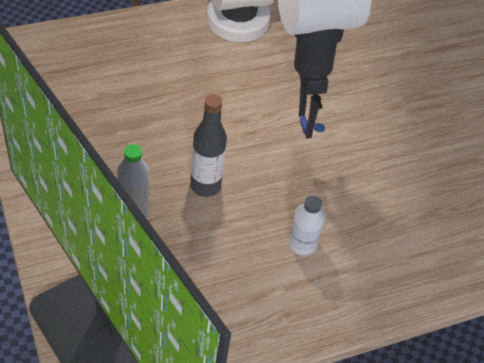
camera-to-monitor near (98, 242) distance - 1.13m.
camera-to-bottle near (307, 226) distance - 1.44m.
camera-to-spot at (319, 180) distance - 1.62m.
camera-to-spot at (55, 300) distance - 1.39m.
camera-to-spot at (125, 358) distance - 1.34m.
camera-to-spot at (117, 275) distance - 1.12m.
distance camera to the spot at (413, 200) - 1.61m.
